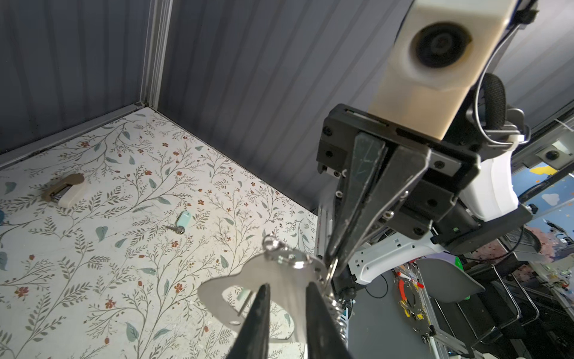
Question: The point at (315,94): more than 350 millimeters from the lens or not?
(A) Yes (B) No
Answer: (A) Yes

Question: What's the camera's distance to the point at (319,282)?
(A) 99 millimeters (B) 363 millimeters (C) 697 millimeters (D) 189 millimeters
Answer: (A) 99 millimeters

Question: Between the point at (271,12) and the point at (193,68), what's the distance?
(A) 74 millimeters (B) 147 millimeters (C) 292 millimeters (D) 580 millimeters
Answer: (C) 292 millimeters

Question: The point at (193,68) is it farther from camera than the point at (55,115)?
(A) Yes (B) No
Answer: (A) Yes

